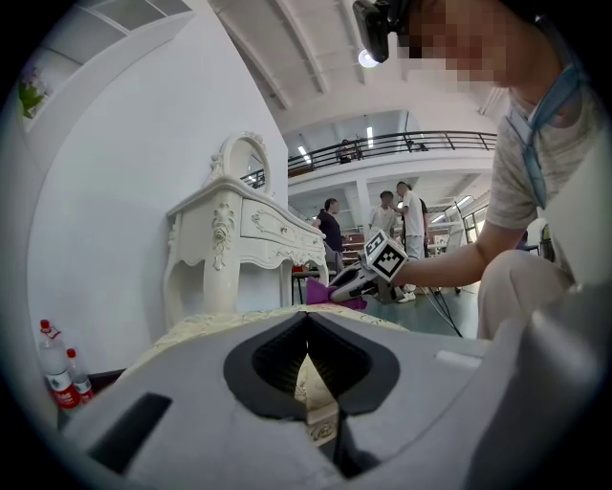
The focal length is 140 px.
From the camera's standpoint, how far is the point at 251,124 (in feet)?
3.48

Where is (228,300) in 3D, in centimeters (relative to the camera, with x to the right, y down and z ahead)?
(-18.4, 13.7, 30.1)

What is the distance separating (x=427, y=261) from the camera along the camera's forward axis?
0.901 ft

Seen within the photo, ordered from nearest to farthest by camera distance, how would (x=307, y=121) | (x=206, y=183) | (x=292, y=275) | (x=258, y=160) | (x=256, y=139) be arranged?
(x=206, y=183), (x=256, y=139), (x=258, y=160), (x=292, y=275), (x=307, y=121)

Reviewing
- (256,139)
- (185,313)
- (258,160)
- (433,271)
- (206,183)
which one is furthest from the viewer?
(258,160)

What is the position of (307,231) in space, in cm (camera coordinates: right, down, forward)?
(0.7, -6.7, 88.6)

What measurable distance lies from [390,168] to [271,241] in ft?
11.29

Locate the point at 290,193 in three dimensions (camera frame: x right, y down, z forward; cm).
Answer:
(-42.7, -127.5, 369.5)

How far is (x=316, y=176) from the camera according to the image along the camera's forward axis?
3.42m

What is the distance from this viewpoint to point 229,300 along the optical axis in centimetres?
30.6

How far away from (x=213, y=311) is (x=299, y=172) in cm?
417.2

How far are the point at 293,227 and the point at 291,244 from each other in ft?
0.31

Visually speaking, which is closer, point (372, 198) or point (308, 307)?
point (308, 307)

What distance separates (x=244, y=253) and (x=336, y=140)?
5149 mm

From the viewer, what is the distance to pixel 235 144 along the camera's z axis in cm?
86.3

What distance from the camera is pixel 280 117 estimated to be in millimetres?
3884

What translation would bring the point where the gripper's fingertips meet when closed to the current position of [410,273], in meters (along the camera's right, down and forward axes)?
(0.230, 0.018, 0.173)

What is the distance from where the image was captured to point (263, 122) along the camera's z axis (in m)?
1.23

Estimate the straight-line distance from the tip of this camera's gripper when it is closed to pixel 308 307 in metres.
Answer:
0.21

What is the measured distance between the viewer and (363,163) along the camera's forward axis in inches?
117.14

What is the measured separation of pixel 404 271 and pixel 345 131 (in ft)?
17.07

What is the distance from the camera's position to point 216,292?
0.29 meters

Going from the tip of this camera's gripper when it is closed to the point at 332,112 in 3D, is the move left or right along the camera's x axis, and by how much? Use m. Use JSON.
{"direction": "right", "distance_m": 0.787}

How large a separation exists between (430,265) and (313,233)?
738 millimetres

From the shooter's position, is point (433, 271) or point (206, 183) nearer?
point (433, 271)

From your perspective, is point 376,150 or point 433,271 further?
point 376,150

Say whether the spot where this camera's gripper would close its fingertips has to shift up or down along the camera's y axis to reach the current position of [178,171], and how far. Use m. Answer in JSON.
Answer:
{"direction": "up", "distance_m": 0.404}
